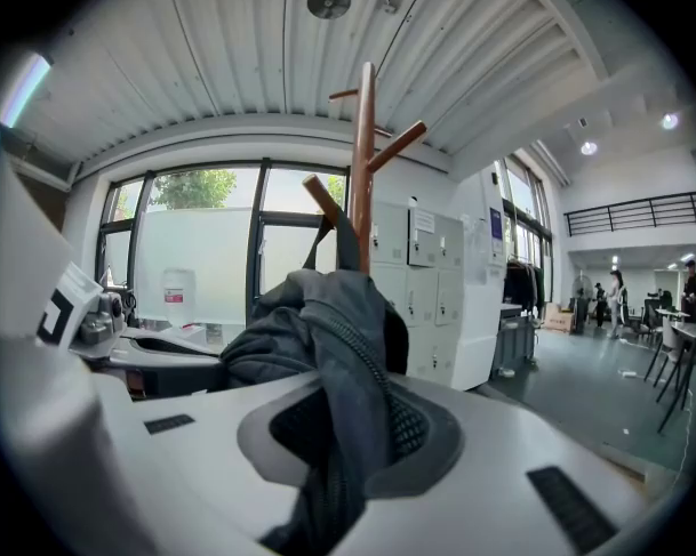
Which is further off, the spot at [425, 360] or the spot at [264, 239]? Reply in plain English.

The spot at [264, 239] is the more distant one.

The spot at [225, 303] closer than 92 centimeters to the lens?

no

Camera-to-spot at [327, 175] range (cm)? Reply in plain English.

Approximately 183 centimeters.

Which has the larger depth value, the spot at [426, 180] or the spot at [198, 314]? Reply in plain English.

The spot at [426, 180], it's more distant.

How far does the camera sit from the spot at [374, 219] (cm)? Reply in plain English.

114 centimeters, roughly.

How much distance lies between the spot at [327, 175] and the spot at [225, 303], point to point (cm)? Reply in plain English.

About 178 centimeters, straight-line.

